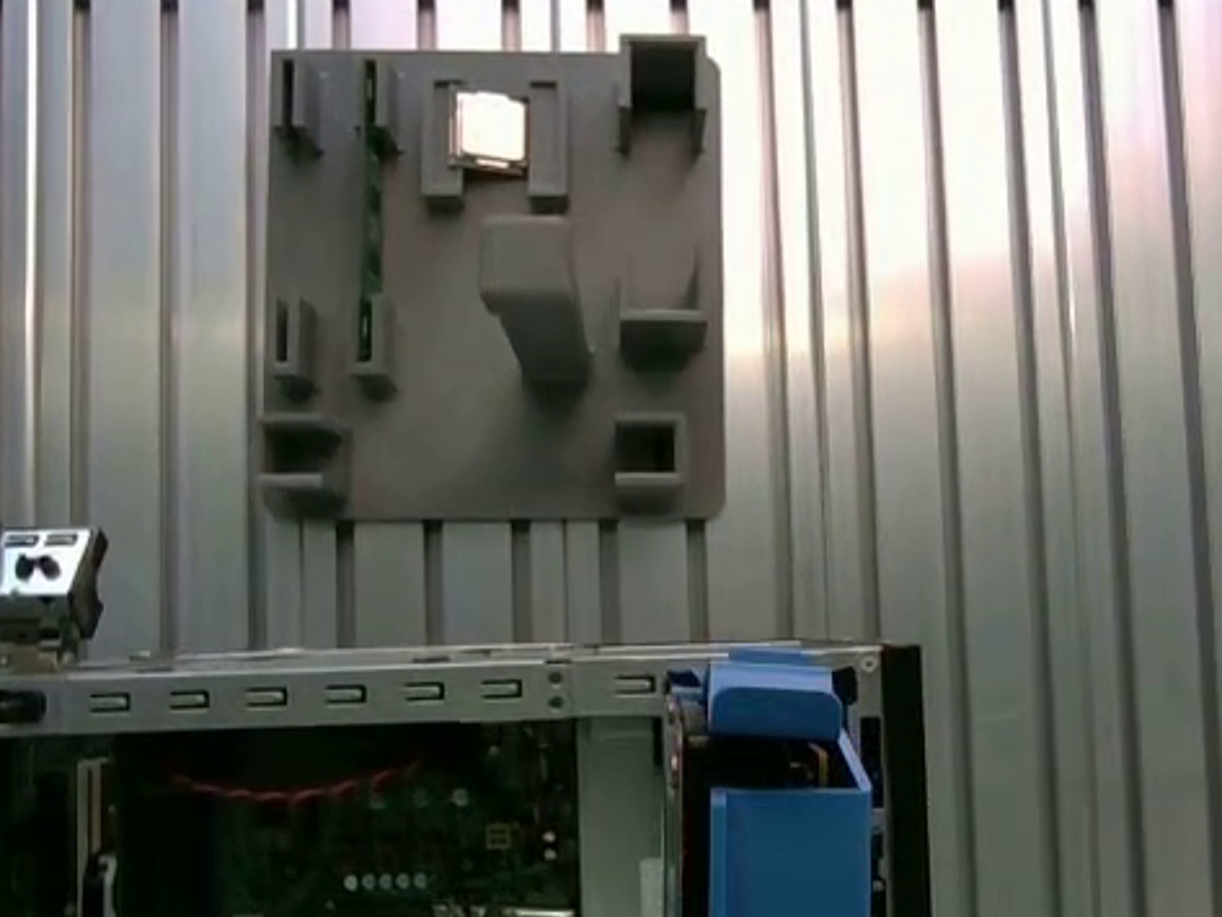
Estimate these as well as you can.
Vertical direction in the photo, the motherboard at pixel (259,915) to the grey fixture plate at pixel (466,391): up.
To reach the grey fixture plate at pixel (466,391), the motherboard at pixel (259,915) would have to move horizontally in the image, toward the right.
